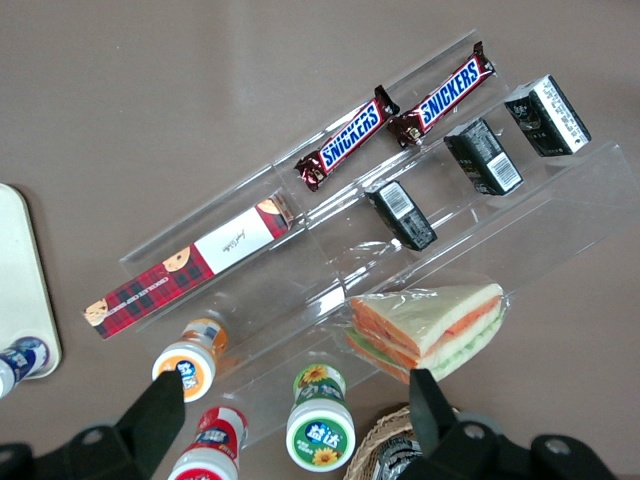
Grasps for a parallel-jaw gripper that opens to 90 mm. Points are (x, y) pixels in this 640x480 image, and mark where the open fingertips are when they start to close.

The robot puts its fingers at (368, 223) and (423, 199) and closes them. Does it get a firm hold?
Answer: Yes

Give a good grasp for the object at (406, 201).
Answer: [[376, 229], [418, 197]]

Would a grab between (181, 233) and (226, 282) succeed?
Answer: Yes

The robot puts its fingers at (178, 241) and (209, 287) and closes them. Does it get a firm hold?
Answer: Yes

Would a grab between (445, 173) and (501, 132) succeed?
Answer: Yes

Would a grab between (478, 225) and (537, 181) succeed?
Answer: No

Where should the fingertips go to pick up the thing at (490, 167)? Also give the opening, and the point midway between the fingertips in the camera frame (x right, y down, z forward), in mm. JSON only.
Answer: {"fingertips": [[457, 183], [498, 134]], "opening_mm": 63, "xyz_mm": [156, -82, 389]}

